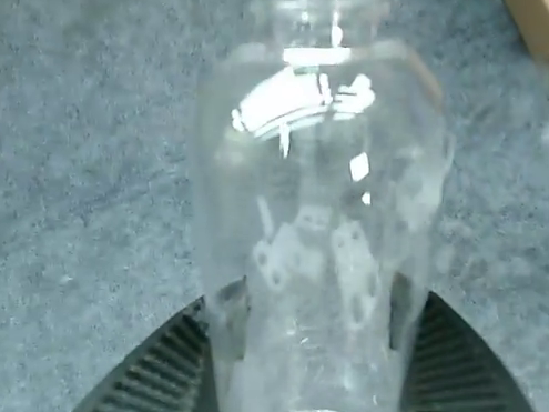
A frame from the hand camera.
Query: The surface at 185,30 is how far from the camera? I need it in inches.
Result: 10.0in
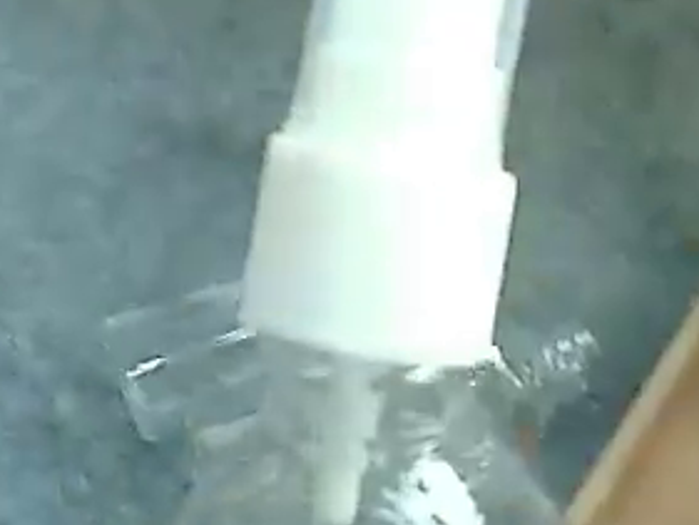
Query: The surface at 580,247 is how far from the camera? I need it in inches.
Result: 13.8in
